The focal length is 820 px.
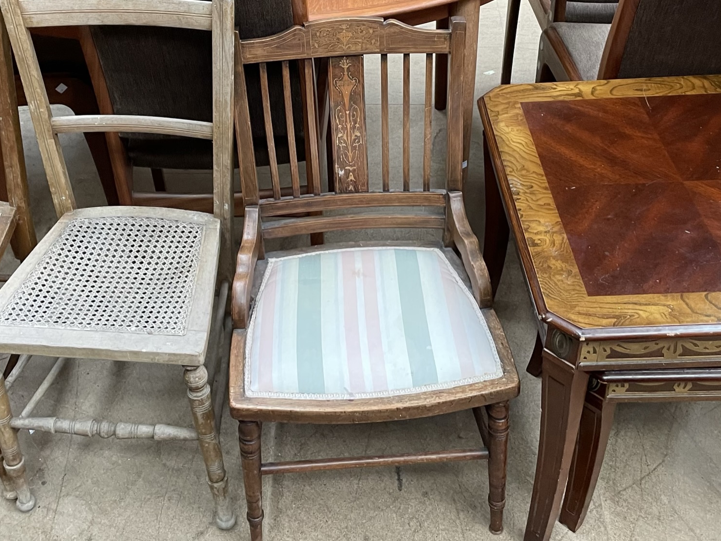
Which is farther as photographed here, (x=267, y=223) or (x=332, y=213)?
(x=332, y=213)

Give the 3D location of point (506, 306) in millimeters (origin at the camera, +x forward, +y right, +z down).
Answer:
(2430, 427, 105)

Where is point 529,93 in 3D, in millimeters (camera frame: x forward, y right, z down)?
(1882, 383, -402)

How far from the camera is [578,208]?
5.03 ft

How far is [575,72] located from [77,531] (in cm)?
176

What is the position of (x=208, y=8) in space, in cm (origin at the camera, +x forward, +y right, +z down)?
(161, -30, -52)

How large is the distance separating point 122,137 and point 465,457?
113cm

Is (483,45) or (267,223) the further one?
(483,45)

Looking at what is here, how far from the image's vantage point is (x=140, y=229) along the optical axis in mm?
1861

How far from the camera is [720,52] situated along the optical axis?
194cm

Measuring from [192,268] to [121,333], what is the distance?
230mm

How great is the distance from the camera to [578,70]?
2.34 metres

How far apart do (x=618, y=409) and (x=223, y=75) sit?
129cm

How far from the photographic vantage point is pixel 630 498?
1.92 m

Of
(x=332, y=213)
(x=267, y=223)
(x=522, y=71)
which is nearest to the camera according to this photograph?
(x=267, y=223)

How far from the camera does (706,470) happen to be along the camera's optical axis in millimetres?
1980

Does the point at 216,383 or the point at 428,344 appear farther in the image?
the point at 216,383

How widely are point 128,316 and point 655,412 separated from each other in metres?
1.33

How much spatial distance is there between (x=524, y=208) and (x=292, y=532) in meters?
0.90

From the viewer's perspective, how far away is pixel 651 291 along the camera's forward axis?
1.35 m

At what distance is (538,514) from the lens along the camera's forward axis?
1.71 meters

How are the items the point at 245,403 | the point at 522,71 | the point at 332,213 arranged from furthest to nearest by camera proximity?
the point at 522,71 > the point at 332,213 > the point at 245,403

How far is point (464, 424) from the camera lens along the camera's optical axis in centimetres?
209
